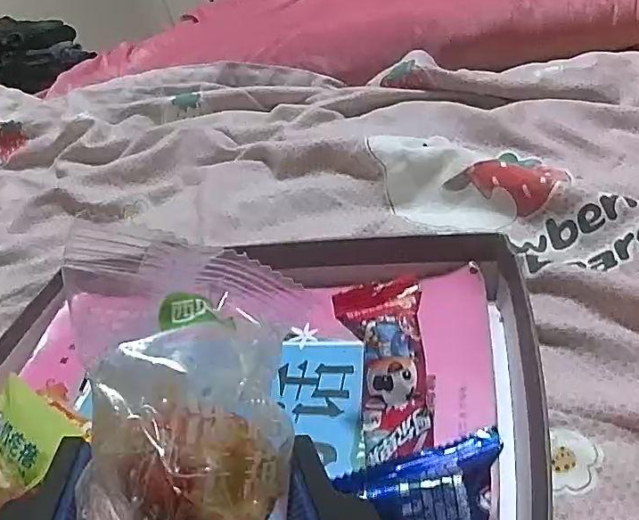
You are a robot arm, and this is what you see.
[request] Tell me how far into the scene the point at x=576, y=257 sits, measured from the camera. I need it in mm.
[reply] Depth: 306 mm.
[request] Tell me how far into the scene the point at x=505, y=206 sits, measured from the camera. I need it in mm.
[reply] Somewhere near 350 mm.
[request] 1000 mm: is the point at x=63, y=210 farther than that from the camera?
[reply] no
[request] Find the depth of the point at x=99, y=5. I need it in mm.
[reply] It's about 2672 mm away.
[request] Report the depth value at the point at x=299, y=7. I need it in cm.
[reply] The depth is 77.8 cm.
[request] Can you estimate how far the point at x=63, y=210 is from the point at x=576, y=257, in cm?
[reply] That's roughly 44.3 cm.
